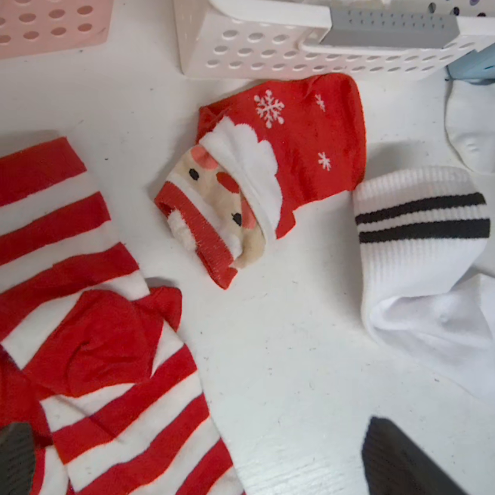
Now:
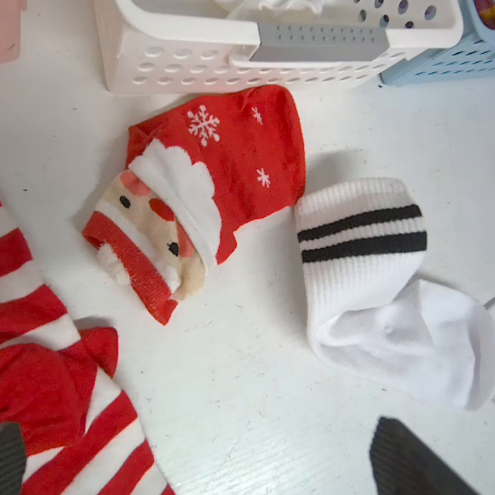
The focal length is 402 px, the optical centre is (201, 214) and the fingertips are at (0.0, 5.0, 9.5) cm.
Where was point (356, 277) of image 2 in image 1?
[414, 259]
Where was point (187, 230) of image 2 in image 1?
[250, 203]
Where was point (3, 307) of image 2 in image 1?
[86, 257]
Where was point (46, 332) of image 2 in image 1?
[121, 283]
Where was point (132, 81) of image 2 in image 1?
[206, 64]
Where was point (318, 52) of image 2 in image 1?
[387, 37]
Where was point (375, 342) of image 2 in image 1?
[430, 329]
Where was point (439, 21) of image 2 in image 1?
out of view
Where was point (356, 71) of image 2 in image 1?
[423, 61]
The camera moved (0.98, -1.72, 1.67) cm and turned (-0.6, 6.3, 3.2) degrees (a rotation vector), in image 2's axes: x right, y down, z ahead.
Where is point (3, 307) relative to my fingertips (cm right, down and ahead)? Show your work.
Match in image 1: (86, 257)
Lens distortion: small, but non-square pixels can throw off triangulation
Estimated depth ≈ 18.9 cm
Right of the camera ≈ -9.3 cm
Down from the camera ≈ 4.1 cm
From the fingertips = (right, down, depth) - fingertips = (-9.3, 4.1, 18.9) - (0.0, 5.0, 9.5) = (-9.3, -0.9, 9.4) cm
Would closing now pinch that exact spot? no
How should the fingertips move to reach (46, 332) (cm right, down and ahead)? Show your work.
Match in image 1: (121, 283)
Lens distortion: small, but non-square pixels can throw off triangulation
Estimated depth ≈ 19.2 cm
Right of the camera ≈ -7.4 cm
Down from the camera ≈ 5.3 cm
From the fingertips = (right, down, depth) - fingertips = (-7.4, 5.3, 19.2) - (0.0, 5.0, 9.5) = (-7.4, 0.3, 9.7) cm
Would closing now pinch that exact spot? no
